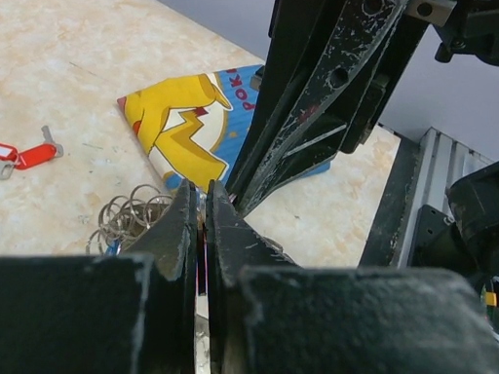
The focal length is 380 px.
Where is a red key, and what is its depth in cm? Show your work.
Position in the image: (42, 153)
Edge pixels: (18, 162), (55, 148)
Span in the image = sqrt((55 - 18)^2 + (162 - 148)^2) = 40 px
Real span: about 4.1 cm
Distance from the camera = focal length * real span / span in the image = 380 * 4.1 / 40 = 38.9 cm
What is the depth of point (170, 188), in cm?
42.5
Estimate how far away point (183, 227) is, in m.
0.098
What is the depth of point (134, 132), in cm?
48.8
